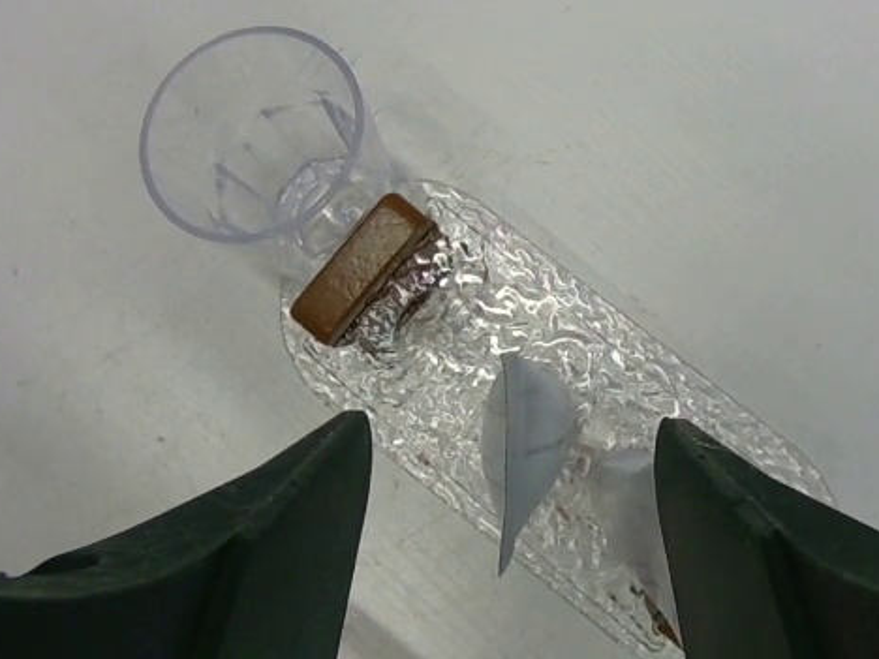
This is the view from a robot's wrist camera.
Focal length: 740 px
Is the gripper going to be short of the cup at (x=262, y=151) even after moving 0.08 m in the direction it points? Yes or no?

Yes.

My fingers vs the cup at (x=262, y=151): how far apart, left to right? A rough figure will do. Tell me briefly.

Roughly 0.11 m to the left.

